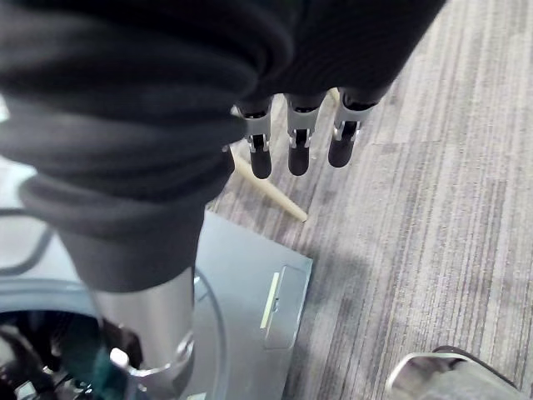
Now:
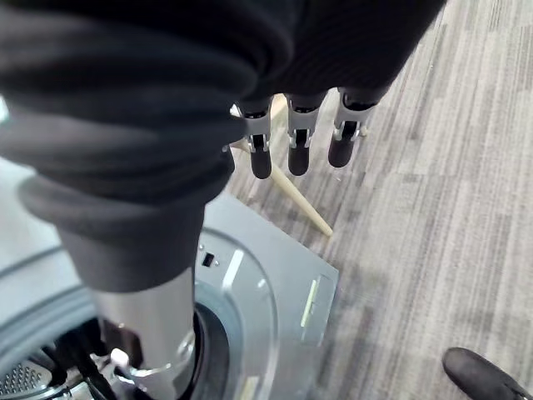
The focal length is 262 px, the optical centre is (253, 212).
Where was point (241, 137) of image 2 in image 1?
on the gripper
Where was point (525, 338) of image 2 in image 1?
[528, 328]
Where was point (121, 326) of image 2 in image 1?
on the gripper
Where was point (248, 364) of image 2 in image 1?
hidden
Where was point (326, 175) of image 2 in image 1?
hidden
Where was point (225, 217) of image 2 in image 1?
hidden
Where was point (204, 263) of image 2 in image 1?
hidden
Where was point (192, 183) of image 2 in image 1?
on the gripper
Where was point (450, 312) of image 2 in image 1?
[438, 300]
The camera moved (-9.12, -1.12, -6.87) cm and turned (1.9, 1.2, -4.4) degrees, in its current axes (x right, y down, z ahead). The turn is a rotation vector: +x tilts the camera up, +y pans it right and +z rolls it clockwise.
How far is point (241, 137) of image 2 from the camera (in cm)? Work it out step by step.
Same point in image 1: it moves with the camera, so can't triangulate
Estimated depth: about 6.9 cm
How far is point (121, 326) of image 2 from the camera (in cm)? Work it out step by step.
Same point in image 1: it moves with the camera, so can't triangulate
Estimated depth: about 7.5 cm
